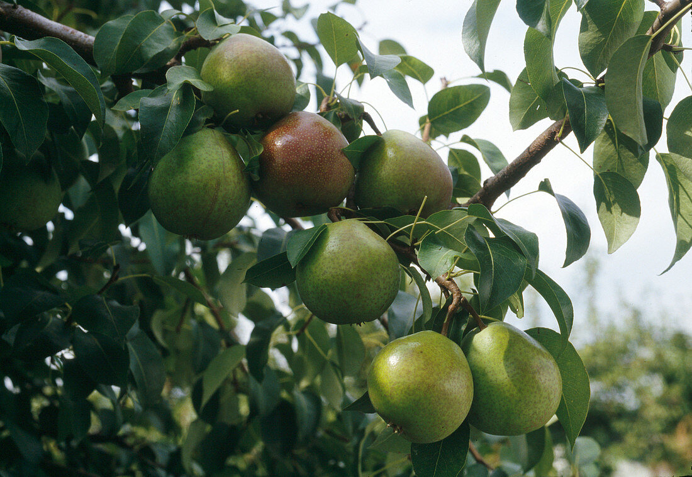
width of the green pear at pixel [510, 381]? No need to be exact.
8 centimetres
Estimate how far from the lens the green pear at pixel [510, 381] is. No need to be exact.
46 centimetres
